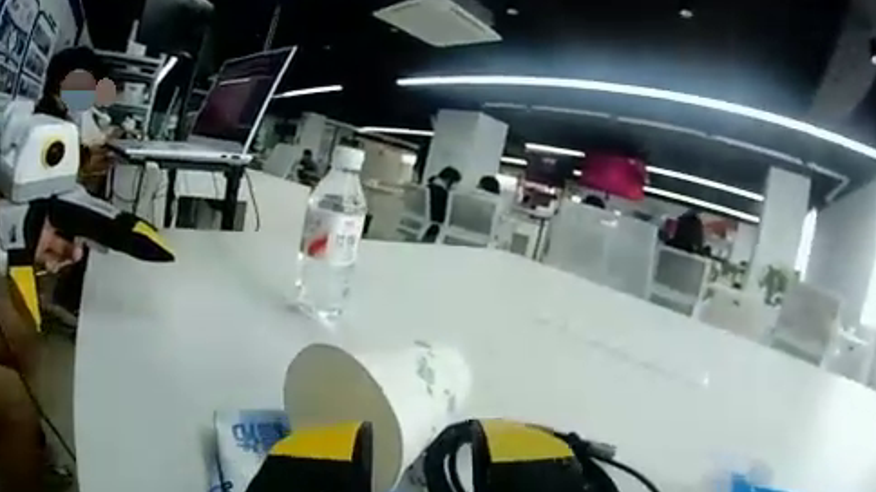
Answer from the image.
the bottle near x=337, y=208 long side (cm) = 18
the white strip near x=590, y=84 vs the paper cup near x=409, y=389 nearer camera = paper cup
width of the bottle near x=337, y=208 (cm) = 6
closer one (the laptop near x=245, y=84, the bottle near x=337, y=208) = bottle
